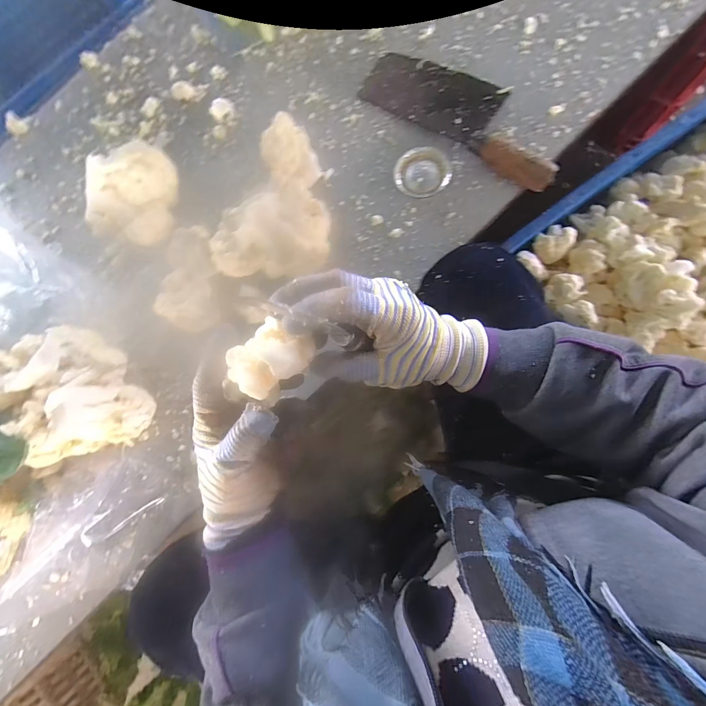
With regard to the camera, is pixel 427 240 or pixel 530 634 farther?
pixel 427 240

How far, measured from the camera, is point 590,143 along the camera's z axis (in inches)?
27.12

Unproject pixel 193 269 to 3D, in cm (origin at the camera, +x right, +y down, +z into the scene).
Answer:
(-18.4, -9.7, 39.2)

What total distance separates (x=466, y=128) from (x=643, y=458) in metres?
0.381

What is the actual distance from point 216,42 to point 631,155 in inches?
22.17

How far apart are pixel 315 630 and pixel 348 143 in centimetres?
48.7

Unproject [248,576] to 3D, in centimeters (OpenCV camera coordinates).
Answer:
(-7.9, 16.9, 25.7)

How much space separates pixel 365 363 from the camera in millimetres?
233

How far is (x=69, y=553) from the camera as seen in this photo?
1.271ft

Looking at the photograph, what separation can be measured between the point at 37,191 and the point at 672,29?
826 mm

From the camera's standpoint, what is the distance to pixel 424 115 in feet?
1.350

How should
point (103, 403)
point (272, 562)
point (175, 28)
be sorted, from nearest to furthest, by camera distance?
point (272, 562) → point (103, 403) → point (175, 28)

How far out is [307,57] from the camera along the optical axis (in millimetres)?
453

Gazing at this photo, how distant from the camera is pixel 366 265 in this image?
40.7cm

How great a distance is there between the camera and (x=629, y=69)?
0.392 m

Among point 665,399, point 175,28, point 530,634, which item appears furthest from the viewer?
point 175,28

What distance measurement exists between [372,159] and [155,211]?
0.268 meters

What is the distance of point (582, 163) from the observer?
2.364ft

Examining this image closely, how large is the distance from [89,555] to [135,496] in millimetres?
86

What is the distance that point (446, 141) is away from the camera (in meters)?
0.405

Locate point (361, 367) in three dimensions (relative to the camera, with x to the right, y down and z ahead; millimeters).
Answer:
(6, 10, 234)

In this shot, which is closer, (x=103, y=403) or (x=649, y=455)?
(x=649, y=455)

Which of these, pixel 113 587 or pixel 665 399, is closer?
pixel 665 399
